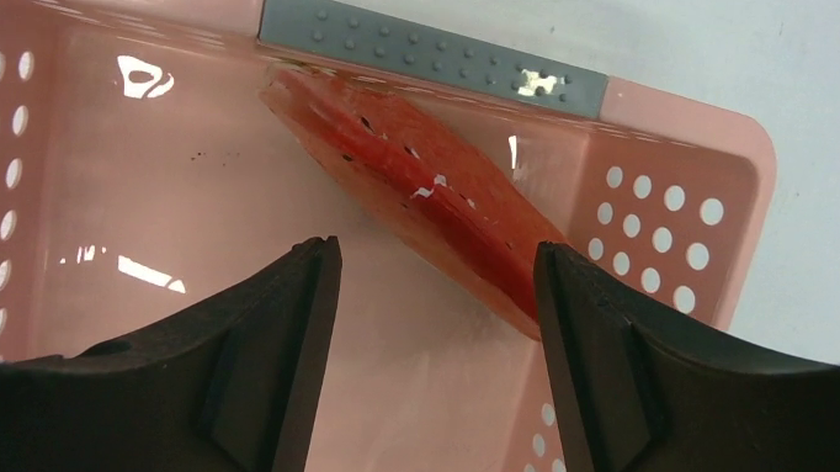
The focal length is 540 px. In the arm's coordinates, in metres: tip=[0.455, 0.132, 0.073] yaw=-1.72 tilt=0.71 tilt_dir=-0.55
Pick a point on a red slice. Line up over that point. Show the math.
Red slice: pixel (429, 185)
Going straight down, the gripper lands at: (427, 239)
Offset right in the picture ≈ -0.001 m
Offset up in the picture ≈ 0.017 m
Picture right, in the arm's axes = (cos(yaw), sin(yaw)) = (cos(-1.72), sin(-1.72)) = (-0.149, -0.989)
Picture up, in the arm's axes = (-sin(yaw), cos(yaw)) = (0.989, -0.149)
Move = offset right * picture right + offset up * picture up = -0.001 * (-0.149, -0.989) + 0.017 * (0.989, -0.149) = (0.017, -0.002) m
Target = tip + move = (0.455, 0.132) + (0.017, -0.002) = (0.472, 0.130) m
Distance to move = sqrt(0.017^2 + (-0.002)^2) = 0.017 m
Lined up already (within 0.02 m)? 0.017 < 0.02, so yes
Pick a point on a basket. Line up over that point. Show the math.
Basket: pixel (125, 183)
Going straight down, the gripper lands at: (427, 239)
Offset right in the picture ≈ -0.088 m
Offset up in the picture ≈ 0.012 m
Picture right, in the arm's axes = (cos(yaw), sin(yaw)) = (cos(-1.72), sin(-1.72)) = (-0.149, -0.989)
Picture up, in the arm's axes = (-sin(yaw), cos(yaw)) = (0.989, -0.149)
Move = offset right * picture right + offset up * picture up = -0.088 * (-0.149, -0.989) + 0.012 * (0.989, -0.149) = (0.025, 0.085) m
Target = tip + move = (0.455, 0.132) + (0.025, 0.085) = (0.480, 0.217) m
Distance to move = sqrt(0.025^2 + 0.085^2) = 0.089 m
Lined up already (within 0.02 m)? 0.089 >= 0.02, so no
